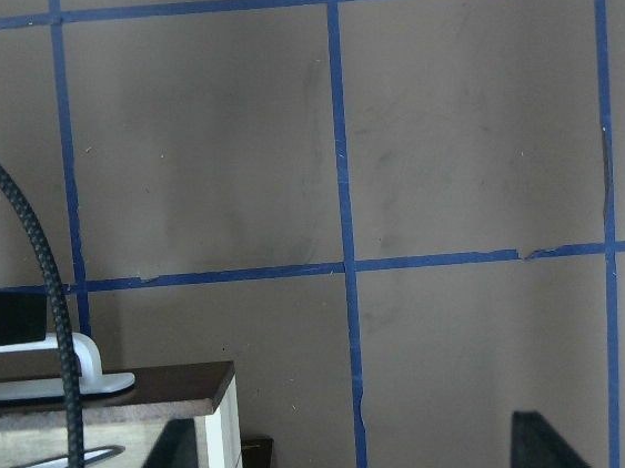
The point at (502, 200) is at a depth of 47 centimeters.
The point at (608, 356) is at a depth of 48 centimeters.
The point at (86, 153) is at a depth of 46 centimeters.
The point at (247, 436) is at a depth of 48 centimeters.
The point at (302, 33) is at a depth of 45 centimeters.
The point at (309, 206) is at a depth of 46 centimeters.
